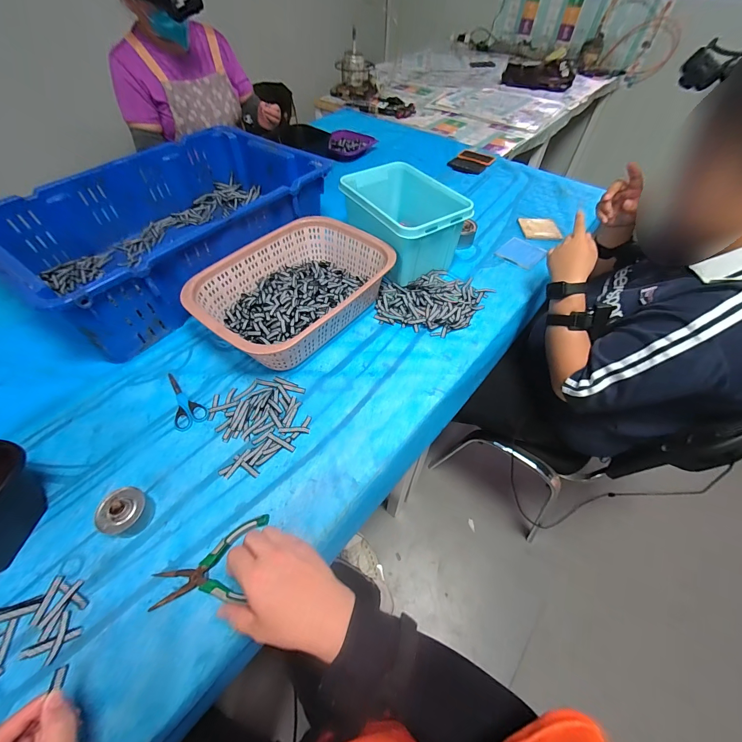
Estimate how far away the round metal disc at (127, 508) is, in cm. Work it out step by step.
Opposite edges: (95, 511), (154, 511)
Physical size ~ 8.3 cm
Size in pixels = 154 - 95 = 59 px
Focal length ~ 330 px
Depth = focal length * physical size / size in pixels = 330 * 8.3 / 59 = 46.4 cm
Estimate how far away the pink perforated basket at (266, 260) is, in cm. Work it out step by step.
Opposite edges: (225, 342), (363, 231)
Physical size ~ 36.1 cm
Size in pixels = sqrt((363 - 225)**2 + (342 - 231)**2) = 177 px
Depth = focal length * physical size / size in pixels = 330 * 36.1 / 177 = 67.3 cm
